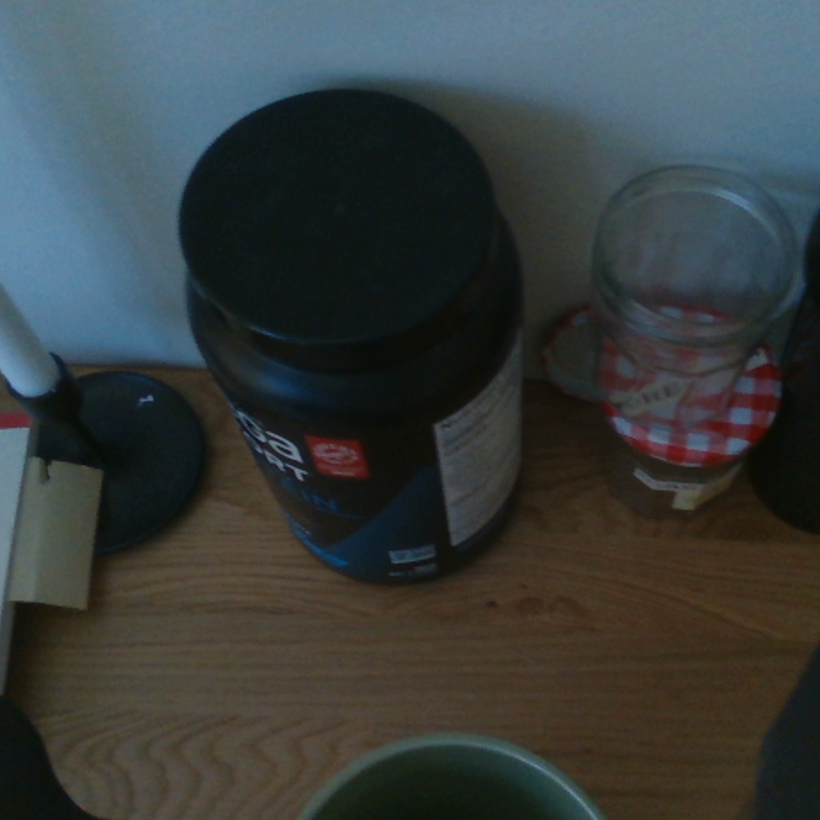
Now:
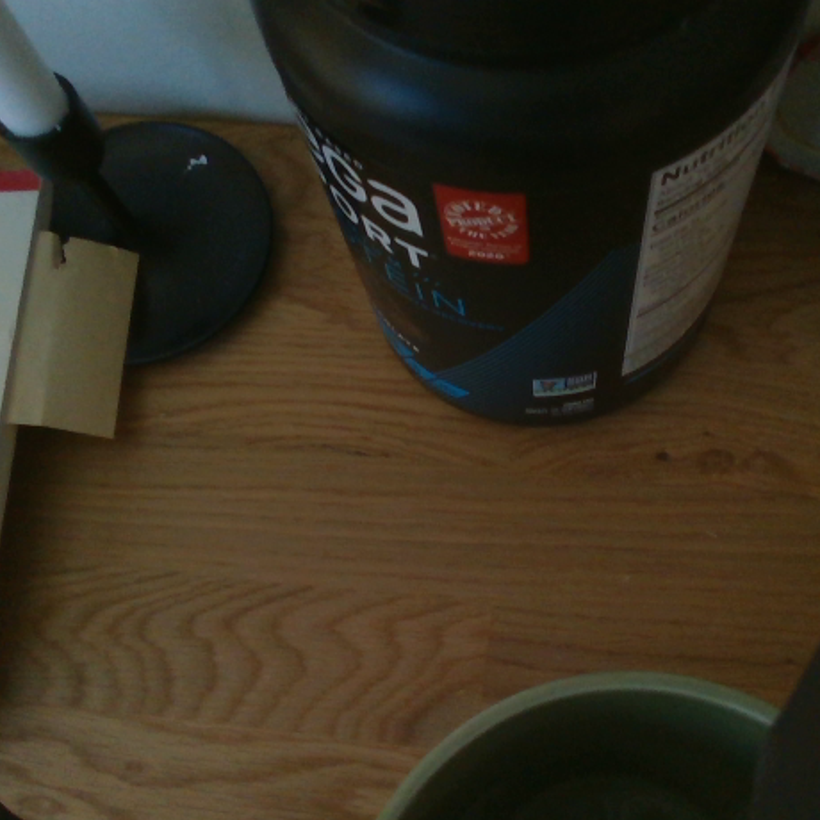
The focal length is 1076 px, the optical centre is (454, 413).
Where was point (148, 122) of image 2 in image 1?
[112, 373]
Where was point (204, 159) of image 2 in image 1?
[150, 398]
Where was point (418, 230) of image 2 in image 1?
[299, 459]
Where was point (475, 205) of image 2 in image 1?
[330, 446]
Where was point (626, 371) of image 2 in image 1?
[455, 543]
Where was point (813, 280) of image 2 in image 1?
[594, 472]
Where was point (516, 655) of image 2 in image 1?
hidden
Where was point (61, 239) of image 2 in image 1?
[45, 462]
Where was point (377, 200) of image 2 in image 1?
[272, 442]
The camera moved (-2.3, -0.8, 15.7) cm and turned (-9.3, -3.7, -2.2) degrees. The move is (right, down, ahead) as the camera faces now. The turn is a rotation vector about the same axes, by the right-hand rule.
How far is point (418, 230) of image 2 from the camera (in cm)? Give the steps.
Same point in image 1: (299, 459)
Lens distortion: small
With the camera's turn undone = (299, 459) rotated by (9.3, 3.7, 2.2) degrees = (370, 279)
Shift in y = 279 - 230 = 49 px
Pixels from centre = 279 - 413 = -134 px
Depth = (focal length * move down - pixels from centre * move ahead) / shift = (1076 * (-0.8) - (-134) * 15.7) / 49 = (-860.8 - (-2103.8)) / 49 = 1243 / 49 = 25.4 cm
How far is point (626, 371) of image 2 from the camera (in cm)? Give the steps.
Same point in image 1: (455, 543)
Lens distortion: small
With the camera's turn undone = (455, 543) rotated by (9.3, 3.7, 2.2) degrees = (523, 369)
Shift in x = 523 - 626 = -103 px
Pixels from centre = 523 - 454 = 69 px
Depth = (focal length * move right - pixels from centre * move ahead) / shift = (1076 * (-2.3) - 69 * 15.7) / (-103) = (-2474.8 - 1083.3) / (-103) = -3558.1 / (-103) = 34.5 cm
